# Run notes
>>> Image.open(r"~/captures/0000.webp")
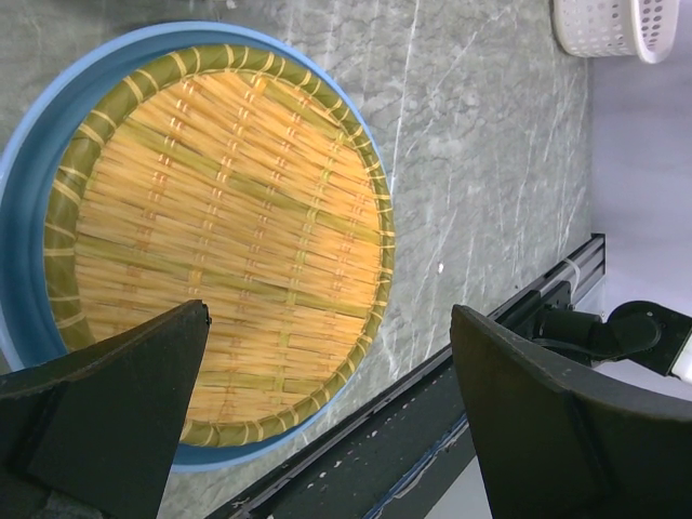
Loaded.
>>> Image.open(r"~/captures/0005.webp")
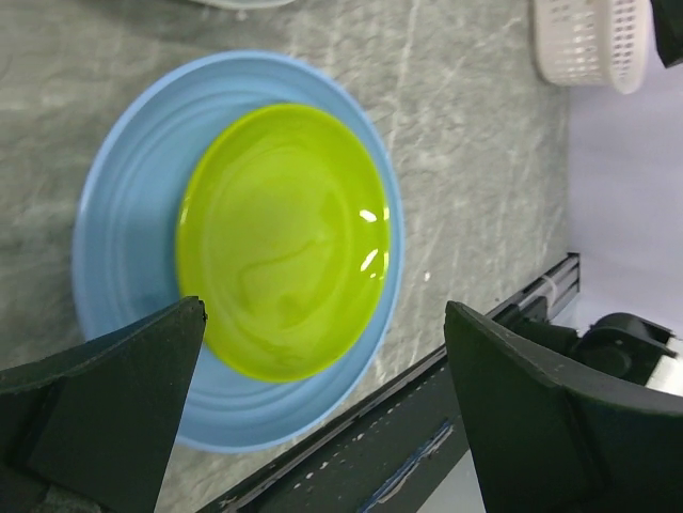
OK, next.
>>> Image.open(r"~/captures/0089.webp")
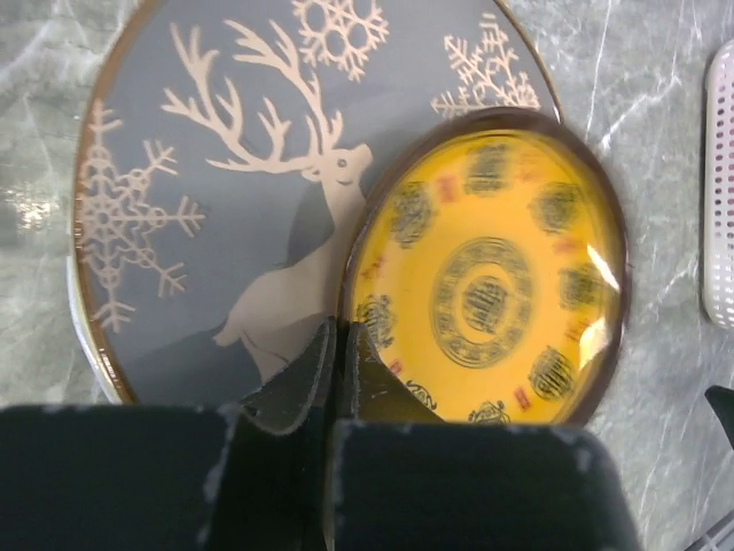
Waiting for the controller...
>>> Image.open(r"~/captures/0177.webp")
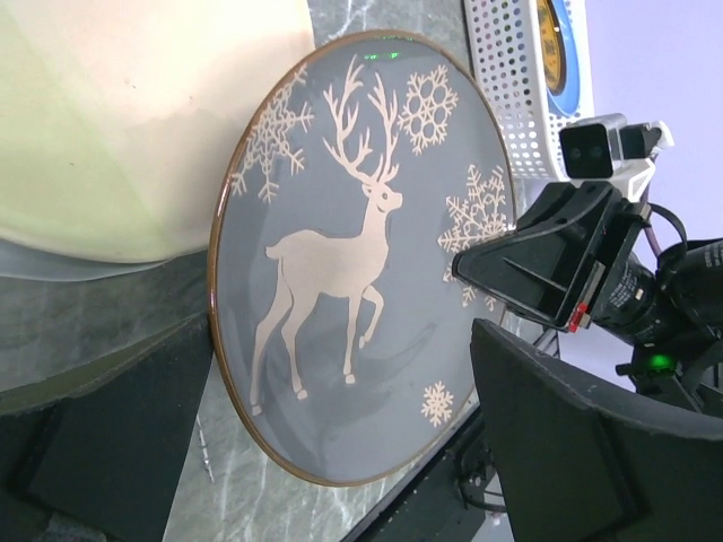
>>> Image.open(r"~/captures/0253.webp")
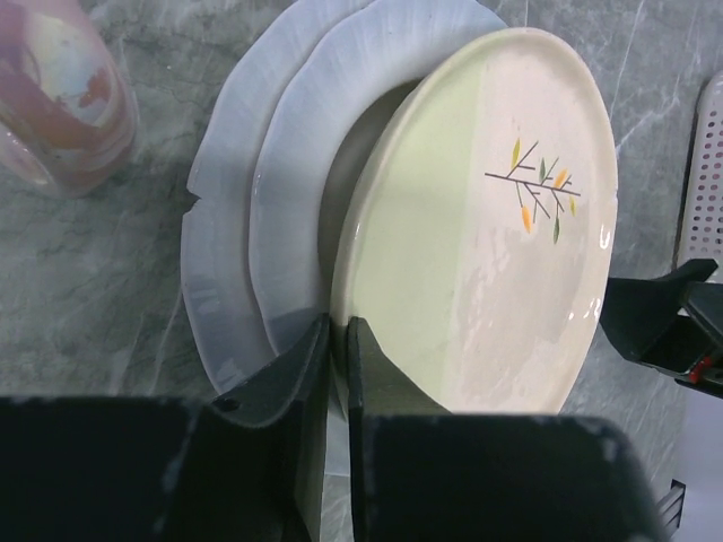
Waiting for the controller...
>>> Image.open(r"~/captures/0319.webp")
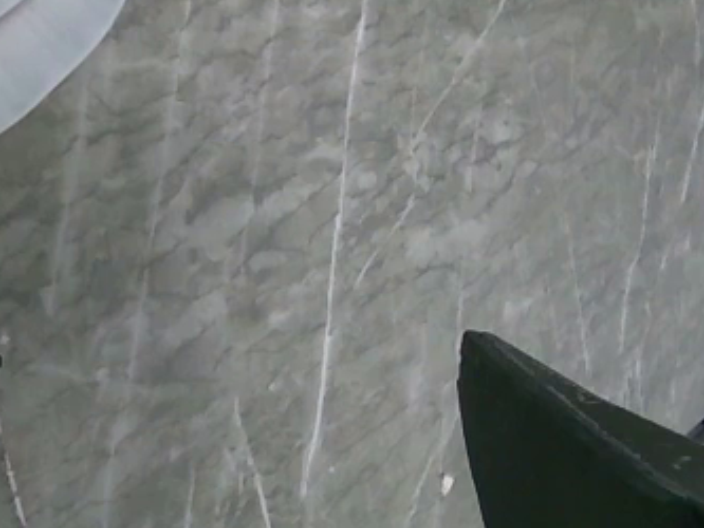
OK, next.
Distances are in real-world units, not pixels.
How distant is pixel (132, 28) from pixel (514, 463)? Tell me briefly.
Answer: About 17.1 cm, straight-line.
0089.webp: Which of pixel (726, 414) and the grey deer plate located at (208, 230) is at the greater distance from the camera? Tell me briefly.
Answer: The more distant is pixel (726, 414).
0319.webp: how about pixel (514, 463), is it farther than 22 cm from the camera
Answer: no
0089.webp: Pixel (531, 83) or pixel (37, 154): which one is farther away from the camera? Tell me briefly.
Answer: Farther: pixel (531, 83)
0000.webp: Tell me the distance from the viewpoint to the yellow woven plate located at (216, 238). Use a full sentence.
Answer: The yellow woven plate located at (216, 238) sits about 19.0 cm away.
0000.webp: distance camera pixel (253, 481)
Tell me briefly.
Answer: Around 24.3 cm.
